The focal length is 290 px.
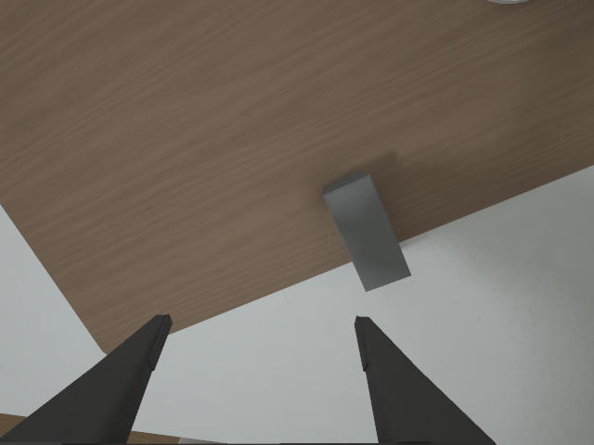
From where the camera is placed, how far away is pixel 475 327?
0.256 meters

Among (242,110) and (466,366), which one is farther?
(466,366)

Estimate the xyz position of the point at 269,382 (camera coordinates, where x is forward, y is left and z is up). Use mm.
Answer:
(291, 28, -161)

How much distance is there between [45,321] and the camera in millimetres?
297

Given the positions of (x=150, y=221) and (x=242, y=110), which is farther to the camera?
(x=150, y=221)

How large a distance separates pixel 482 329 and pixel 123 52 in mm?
378

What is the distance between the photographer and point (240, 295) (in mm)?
269

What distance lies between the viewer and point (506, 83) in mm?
208

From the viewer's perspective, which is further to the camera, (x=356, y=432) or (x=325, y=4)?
(x=356, y=432)

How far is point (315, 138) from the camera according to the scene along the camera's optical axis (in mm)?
229

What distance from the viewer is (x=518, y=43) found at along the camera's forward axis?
20.1 cm

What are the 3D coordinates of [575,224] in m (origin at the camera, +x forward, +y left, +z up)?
(0.228, -0.220, -0.002)

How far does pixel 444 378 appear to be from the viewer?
0.272 metres

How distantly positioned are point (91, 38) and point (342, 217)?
9.41 inches

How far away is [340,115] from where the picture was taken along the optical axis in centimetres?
22.3

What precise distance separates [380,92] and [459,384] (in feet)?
0.891

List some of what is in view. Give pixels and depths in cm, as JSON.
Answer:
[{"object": "block", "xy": [366, 230], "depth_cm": 19.2}]

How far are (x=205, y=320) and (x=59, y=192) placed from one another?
17.5 centimetres
